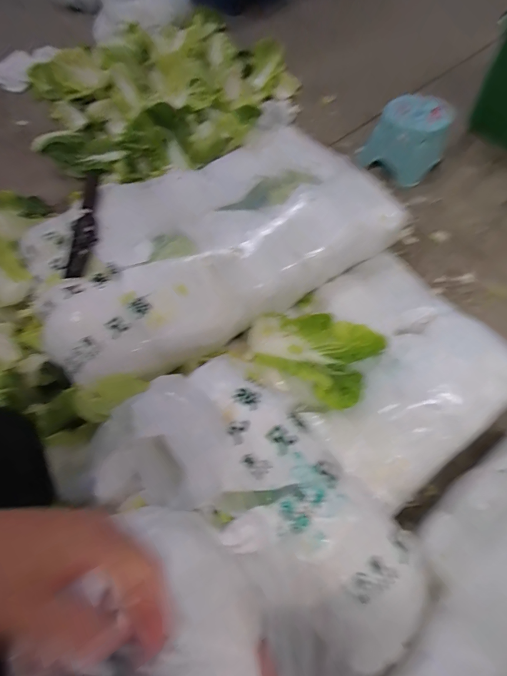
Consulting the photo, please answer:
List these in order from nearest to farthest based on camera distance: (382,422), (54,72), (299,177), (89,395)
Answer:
(89,395) < (382,422) < (299,177) < (54,72)

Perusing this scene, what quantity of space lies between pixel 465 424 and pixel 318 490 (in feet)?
1.30

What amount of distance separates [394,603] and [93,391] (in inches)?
20.81

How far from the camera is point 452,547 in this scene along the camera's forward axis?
59.0 cm

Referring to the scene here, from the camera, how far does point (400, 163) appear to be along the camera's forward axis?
114.9cm

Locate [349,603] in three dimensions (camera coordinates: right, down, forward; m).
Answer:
(0.119, 0.329, 0.442)

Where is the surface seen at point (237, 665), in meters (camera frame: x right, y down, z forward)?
(-0.019, 0.399, 0.435)

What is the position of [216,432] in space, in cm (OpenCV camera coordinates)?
(-5.3, 13.7, 51.7)

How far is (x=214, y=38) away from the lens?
1.29 metres

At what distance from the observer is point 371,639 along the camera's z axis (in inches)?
17.54

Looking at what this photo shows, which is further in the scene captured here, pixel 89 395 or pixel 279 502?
pixel 89 395

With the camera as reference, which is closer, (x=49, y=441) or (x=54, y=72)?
(x=49, y=441)

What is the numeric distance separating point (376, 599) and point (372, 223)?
2.329 feet

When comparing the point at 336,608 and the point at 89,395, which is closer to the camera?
the point at 336,608

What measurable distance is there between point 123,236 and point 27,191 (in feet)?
2.49

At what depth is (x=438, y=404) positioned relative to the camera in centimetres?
71.0

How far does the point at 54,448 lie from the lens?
620mm

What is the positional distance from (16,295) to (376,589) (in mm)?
783

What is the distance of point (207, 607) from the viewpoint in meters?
0.45

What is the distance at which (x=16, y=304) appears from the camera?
2.277ft

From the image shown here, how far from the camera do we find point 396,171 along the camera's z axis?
1173 millimetres

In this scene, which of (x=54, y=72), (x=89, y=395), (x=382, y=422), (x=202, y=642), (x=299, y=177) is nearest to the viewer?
(x=202, y=642)

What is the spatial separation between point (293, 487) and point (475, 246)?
0.94 meters
